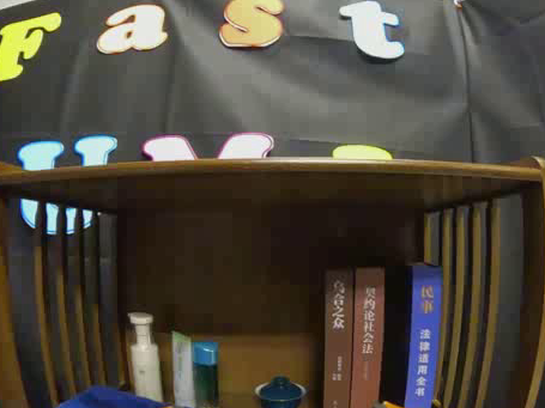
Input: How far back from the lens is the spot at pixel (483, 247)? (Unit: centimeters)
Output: 45.1 cm.
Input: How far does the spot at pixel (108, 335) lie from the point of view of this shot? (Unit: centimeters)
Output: 58.8 cm.
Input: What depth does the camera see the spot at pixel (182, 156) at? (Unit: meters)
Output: 0.958 m.
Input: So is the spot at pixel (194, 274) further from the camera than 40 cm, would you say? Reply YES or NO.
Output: YES.
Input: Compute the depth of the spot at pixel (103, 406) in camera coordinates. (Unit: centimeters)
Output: 38.4 cm.
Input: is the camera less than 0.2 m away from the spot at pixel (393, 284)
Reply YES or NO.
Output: NO.
